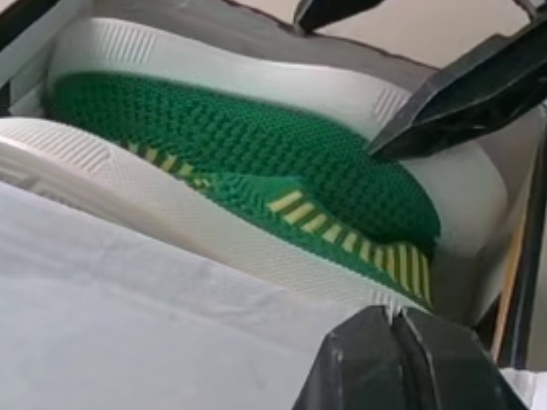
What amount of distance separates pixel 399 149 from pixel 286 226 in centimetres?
4.4

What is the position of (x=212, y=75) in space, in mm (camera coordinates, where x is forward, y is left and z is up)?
(270, 20, 42)

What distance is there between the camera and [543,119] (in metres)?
0.26

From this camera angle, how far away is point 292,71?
26.8 cm

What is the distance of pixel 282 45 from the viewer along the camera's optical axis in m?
0.27

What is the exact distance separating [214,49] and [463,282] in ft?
0.37

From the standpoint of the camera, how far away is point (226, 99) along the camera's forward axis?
10.52 inches

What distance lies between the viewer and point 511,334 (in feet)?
0.65

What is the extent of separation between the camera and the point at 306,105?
263 millimetres

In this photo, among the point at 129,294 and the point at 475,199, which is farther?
the point at 475,199

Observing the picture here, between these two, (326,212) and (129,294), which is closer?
(129,294)

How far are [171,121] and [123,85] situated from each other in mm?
20

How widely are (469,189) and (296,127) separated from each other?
0.06 meters

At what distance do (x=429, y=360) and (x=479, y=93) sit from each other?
173 mm

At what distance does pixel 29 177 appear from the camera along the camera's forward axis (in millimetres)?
192

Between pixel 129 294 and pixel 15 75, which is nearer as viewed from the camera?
pixel 129 294

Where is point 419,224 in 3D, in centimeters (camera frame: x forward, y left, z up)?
(25.6, -4.7, -0.6)

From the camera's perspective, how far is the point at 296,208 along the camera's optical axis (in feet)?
0.82

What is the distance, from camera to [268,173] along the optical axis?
0.854 feet

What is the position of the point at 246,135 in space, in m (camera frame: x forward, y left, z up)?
(0.263, 0.009, 0.022)

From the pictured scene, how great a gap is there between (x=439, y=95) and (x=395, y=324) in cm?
16.3
